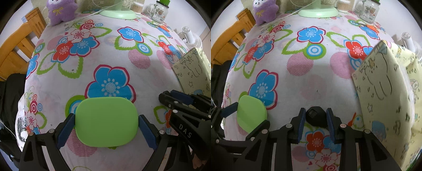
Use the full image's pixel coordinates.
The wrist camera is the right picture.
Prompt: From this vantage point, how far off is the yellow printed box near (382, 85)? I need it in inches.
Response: Around 2.5 inches.

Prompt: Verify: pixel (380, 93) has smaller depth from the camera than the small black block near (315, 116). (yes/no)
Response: Yes.

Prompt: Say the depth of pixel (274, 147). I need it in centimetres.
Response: Maybe 10.5 centimetres.

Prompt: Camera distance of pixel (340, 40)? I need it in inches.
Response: 6.6 inches.

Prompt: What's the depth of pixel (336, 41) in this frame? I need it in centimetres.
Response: I'd say 16.6 centimetres.

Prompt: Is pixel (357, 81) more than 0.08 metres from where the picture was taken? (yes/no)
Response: Yes.

